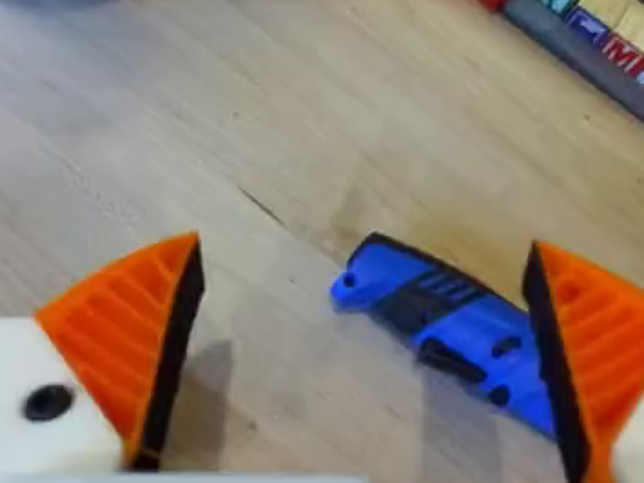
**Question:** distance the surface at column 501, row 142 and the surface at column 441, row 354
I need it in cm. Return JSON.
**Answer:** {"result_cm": 15.9}

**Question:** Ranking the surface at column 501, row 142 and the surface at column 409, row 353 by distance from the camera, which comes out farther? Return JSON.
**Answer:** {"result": "surface at column 501, row 142"}

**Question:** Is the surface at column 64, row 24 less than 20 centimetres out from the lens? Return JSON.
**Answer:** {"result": false}

